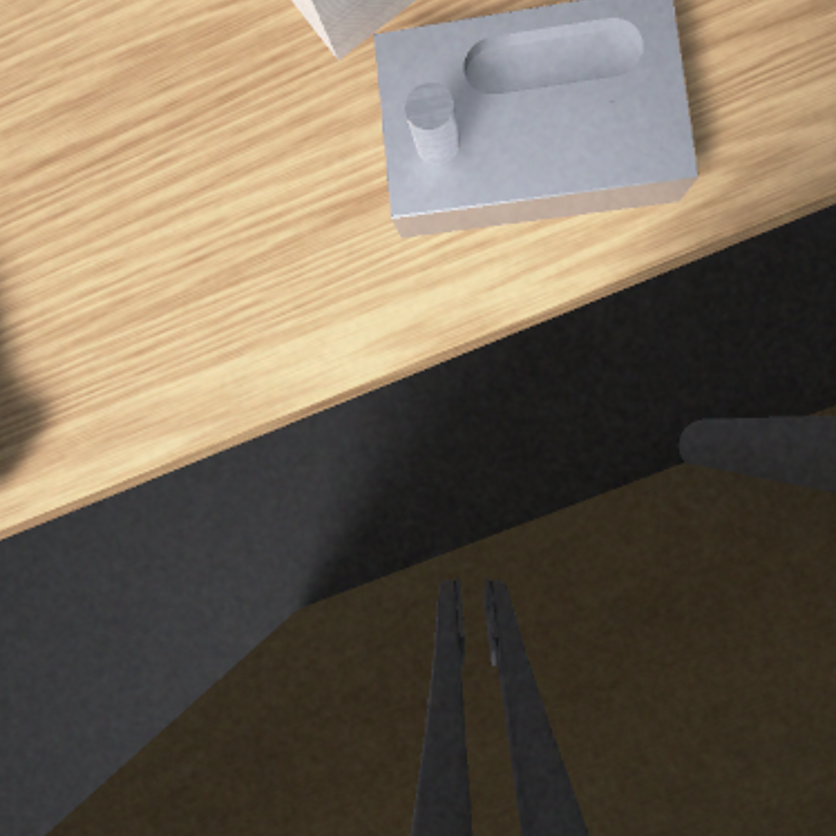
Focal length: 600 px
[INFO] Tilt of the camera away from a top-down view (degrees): 8
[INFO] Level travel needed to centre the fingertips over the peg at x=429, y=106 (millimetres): 130
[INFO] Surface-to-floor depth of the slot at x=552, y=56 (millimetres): 6
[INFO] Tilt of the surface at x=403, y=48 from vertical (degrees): 90
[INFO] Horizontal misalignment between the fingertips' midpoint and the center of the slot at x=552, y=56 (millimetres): 159
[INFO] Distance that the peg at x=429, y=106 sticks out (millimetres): 24
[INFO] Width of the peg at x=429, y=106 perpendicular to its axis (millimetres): 14
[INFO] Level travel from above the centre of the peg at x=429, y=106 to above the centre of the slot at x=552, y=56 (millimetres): 47
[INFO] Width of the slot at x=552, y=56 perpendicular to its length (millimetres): 20
